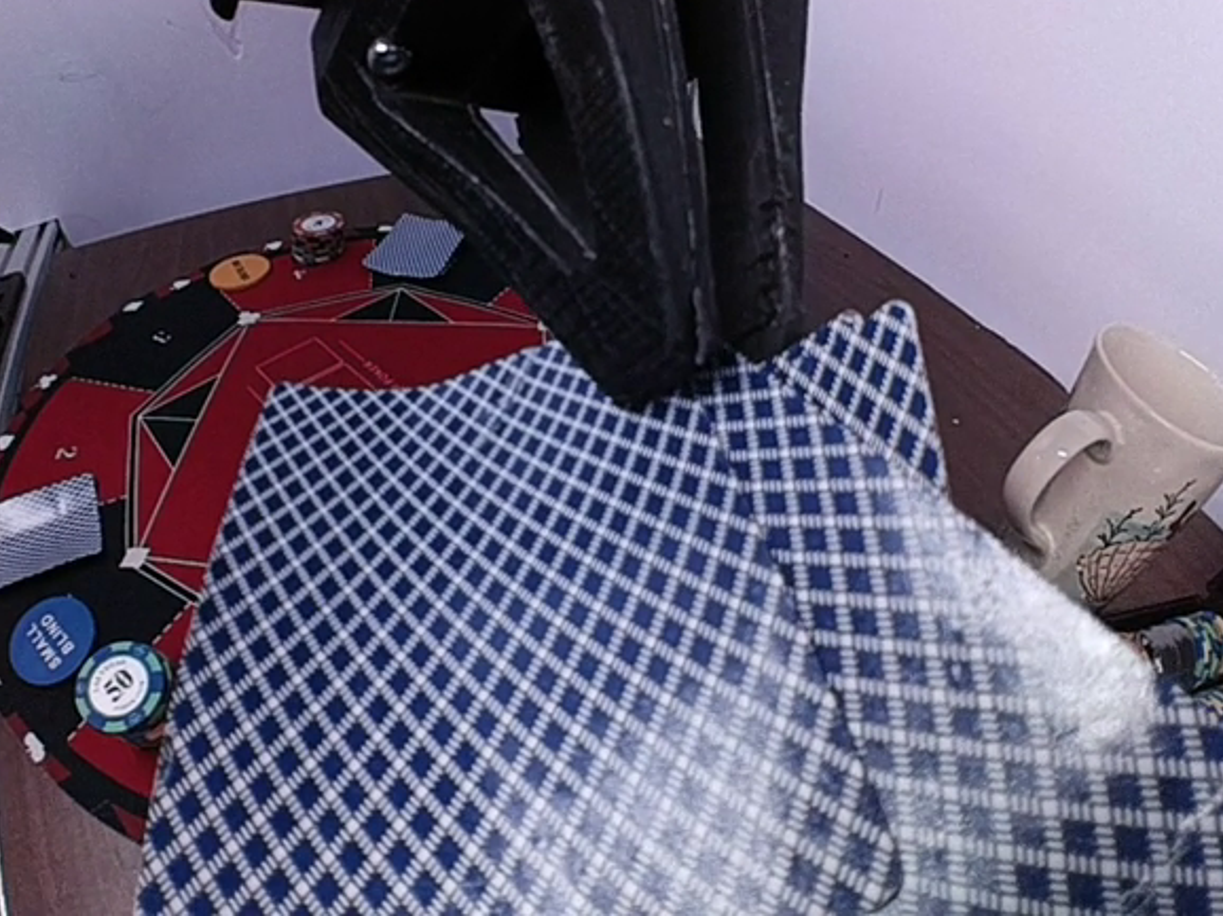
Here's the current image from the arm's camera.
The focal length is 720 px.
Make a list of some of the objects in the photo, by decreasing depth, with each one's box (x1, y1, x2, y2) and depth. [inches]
poker chip: [292, 212, 345, 269], 19.6 in
orange round button: [209, 254, 271, 292], 19.4 in
poker chip: [76, 641, 171, 747], 8.6 in

